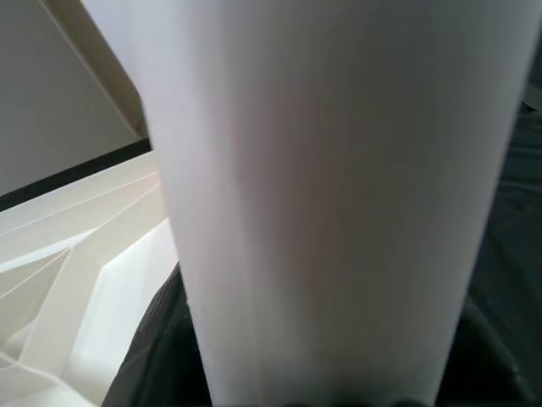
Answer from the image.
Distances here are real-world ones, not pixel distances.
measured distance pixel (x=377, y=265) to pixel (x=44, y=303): 27 cm
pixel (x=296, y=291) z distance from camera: 5 cm
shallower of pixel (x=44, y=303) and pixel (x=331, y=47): Pixel (x=331, y=47)
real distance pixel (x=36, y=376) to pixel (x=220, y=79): 23 cm
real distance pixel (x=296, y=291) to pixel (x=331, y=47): 3 cm
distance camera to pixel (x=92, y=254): 27 cm
